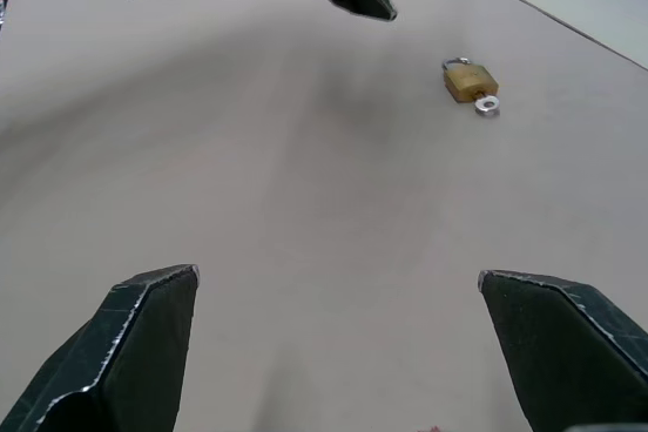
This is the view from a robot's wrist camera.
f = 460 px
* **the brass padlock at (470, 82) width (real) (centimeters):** 3
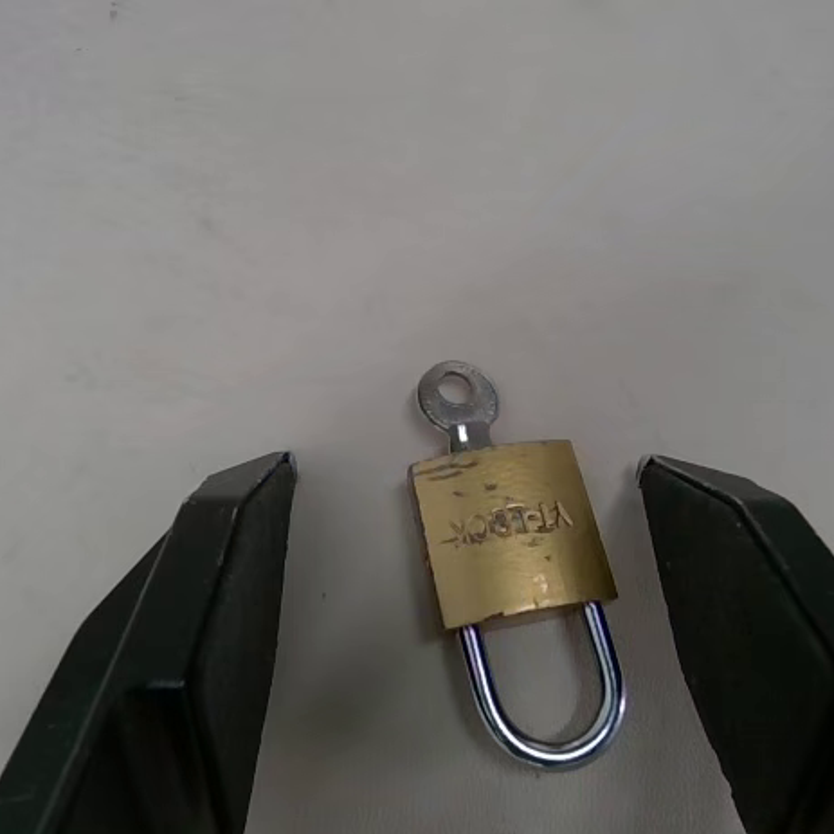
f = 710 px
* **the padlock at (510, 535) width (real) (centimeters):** 2
